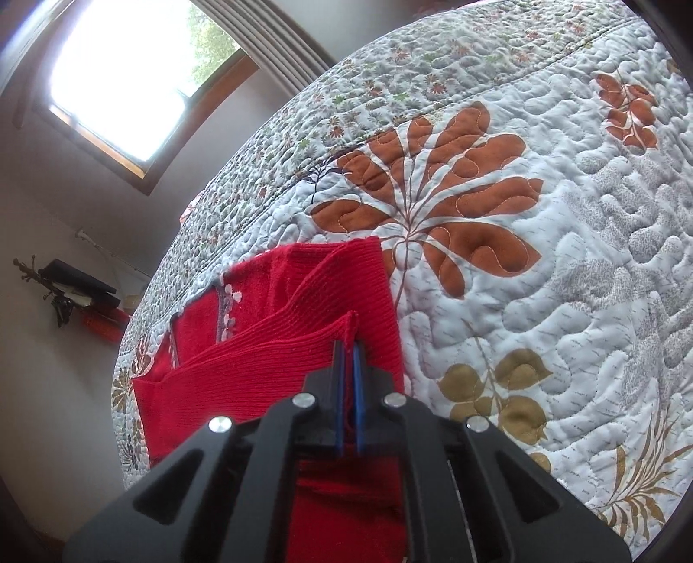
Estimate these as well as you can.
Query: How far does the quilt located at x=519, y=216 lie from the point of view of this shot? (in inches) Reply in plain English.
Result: The z-distance from the camera to the quilt located at x=519, y=216 is 4.7 in.
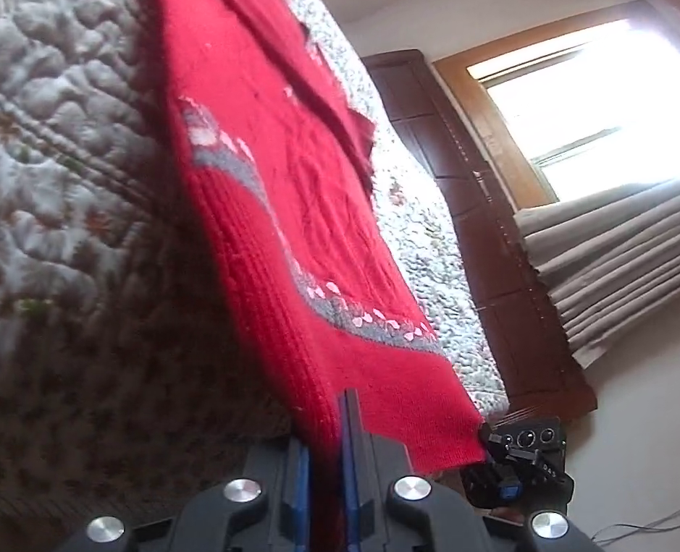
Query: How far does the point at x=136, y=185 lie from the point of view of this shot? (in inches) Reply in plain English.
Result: The z-distance from the camera to the point at x=136, y=185 is 7.0 in.
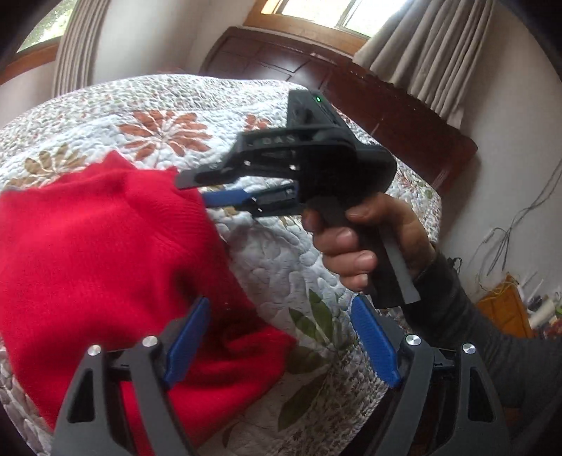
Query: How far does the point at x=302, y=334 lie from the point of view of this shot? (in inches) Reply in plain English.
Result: The z-distance from the camera to the point at x=302, y=334 is 7.3 in.
